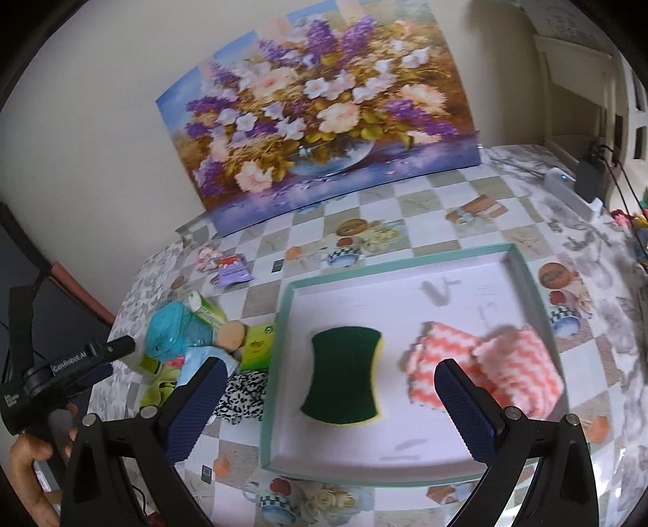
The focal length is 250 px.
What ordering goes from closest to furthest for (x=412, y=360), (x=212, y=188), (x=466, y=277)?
1. (x=412, y=360)
2. (x=466, y=277)
3. (x=212, y=188)

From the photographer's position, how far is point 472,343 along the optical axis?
20.4 centimetres

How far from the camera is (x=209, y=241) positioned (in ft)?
1.896

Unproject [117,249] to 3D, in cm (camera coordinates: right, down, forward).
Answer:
(-88.5, -15.3, 75.3)

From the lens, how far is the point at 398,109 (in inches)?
13.34

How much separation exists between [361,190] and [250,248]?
0.795ft

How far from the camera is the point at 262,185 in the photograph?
46.2 cm

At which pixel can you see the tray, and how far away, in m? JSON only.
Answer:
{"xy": [283, 324], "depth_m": 0.300}

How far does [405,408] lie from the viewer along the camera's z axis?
208 mm

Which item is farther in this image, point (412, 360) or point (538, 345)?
point (412, 360)

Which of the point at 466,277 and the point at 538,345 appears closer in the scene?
the point at 538,345

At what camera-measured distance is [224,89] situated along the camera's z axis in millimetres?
338

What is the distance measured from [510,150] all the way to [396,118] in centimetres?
27.0

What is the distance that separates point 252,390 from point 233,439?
0.079m

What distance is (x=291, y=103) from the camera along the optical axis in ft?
1.167

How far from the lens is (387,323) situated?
26.9 cm

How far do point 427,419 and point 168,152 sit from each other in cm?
74.8

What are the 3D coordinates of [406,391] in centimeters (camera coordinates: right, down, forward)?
(7.6, 10.3, 21.7)
